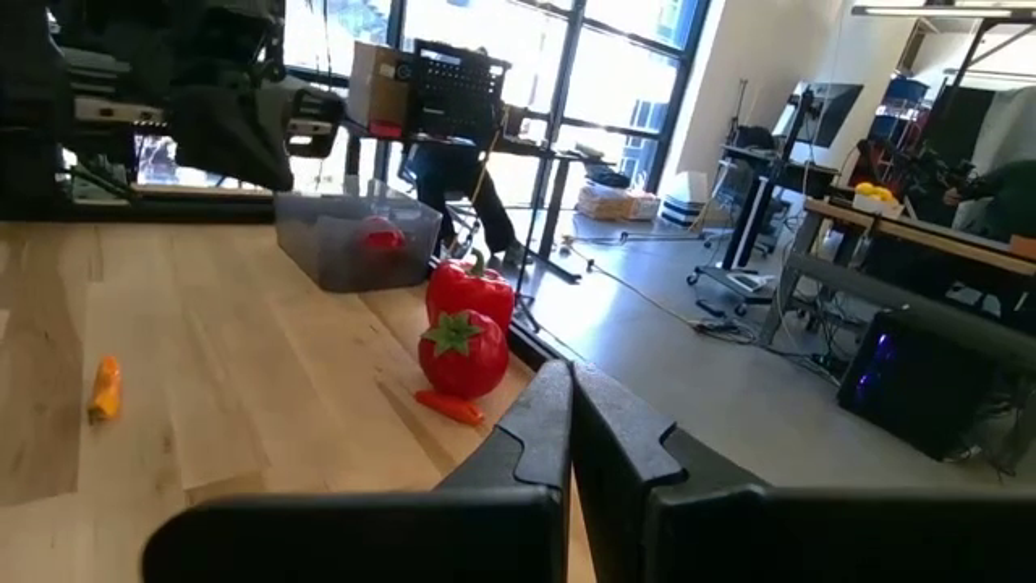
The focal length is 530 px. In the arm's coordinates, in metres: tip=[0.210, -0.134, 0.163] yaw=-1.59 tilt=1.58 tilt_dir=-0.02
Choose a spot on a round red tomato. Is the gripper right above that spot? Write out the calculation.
Round red tomato: at (462, 350)
Spot straight below the gripper: below the picture
Offset right in the picture ≈ -0.034 m
Offset up in the picture ≈ 0.250 m
Picture right, in the arm's axes = (cos(yaw), sin(yaw)) = (cos(-1.59), sin(-1.59)) = (-0.019, -1.000)
Picture up, in the arm's axes = (-sin(yaw), cos(yaw)) = (1.000, -0.019)
Move = offset right × picture right + offset up × picture up = -0.034 × (-0.019, -1.000) + 0.250 × (1.000, -0.019) = (0.251, 0.029) m
Goal = tip + move = (0.210, -0.134) + (0.251, 0.029) = (0.461, -0.105) m
Distance to move = √(0.251² + 0.029²) = 0.253 m
Lined up (within 0.02 m)? 0.253 ≥ 0.02, so no
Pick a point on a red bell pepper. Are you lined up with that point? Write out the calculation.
Red bell pepper: at (470, 285)
Spot straight below the gripper: below the picture
Offset right in the picture ≈ -0.040 m
Offset up in the picture ≈ 0.325 m
Picture right, in the arm's axes = (cos(yaw), sin(yaw)) = (cos(-1.59), sin(-1.59)) = (-0.019, -1.000)
Picture up, in the arm's axes = (-sin(yaw), cos(yaw)) = (1.000, -0.019)
Move = offset right × picture right + offset up × picture up = -0.040 × (-0.019, -1.000) + 0.325 × (1.000, -0.019) = (0.326, 0.034) m
Goal = tip + move = (0.210, -0.134) + (0.326, 0.034) = (0.536, -0.100) m
Distance to move = √(0.326² + 0.034²) = 0.328 m
Lined up (within 0.02 m)? 0.328 ≥ 0.02, so no
